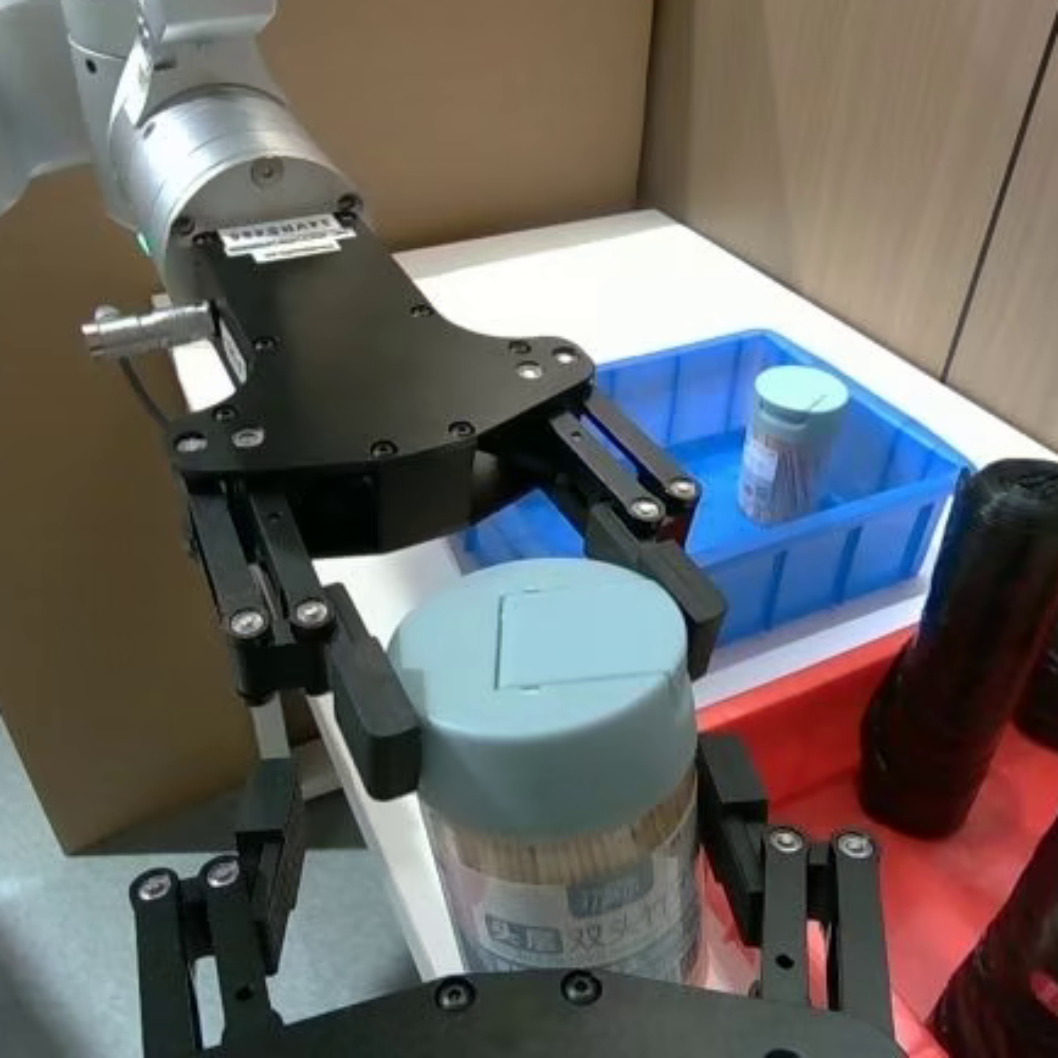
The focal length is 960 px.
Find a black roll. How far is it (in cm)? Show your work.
Pixel: (937, 715)
Opposite edges: (921, 622), (1032, 667)
Size in the image = sqrt((1032 - 921)^2 + (667 - 622)^2) = 120 px
Actual size: about 4.0 cm
Distance from the camera = focal length * actual size / size in the image = 960 * 4.0 / 120 = 32.0 cm
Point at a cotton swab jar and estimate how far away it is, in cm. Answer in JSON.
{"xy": [542, 669], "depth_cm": 14.6}
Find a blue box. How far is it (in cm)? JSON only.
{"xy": [666, 388], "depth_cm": 58.6}
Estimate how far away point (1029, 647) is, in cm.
33.1
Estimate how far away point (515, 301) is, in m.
0.797
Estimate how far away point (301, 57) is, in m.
0.756
